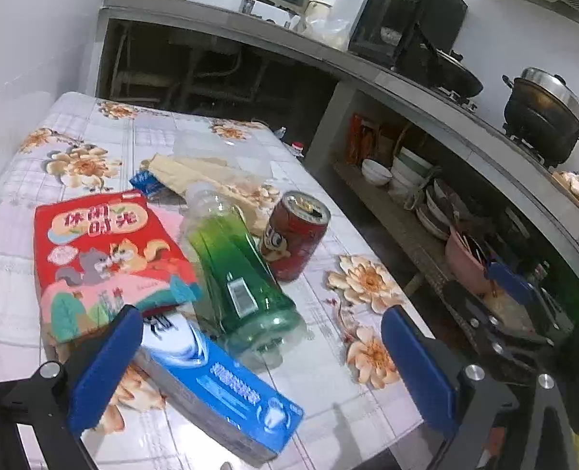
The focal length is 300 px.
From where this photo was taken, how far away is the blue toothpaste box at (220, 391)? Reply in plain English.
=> Its depth is about 185 millimetres.
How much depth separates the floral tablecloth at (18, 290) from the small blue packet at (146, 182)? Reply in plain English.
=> Something like 161 millimetres.
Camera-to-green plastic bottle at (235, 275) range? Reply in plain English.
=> About 244 millimetres from the camera.
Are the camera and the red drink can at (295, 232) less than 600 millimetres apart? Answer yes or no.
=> yes
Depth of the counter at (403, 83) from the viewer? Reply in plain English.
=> Around 789 millimetres.
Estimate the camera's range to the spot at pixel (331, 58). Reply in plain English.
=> Maybe 1076 millimetres.
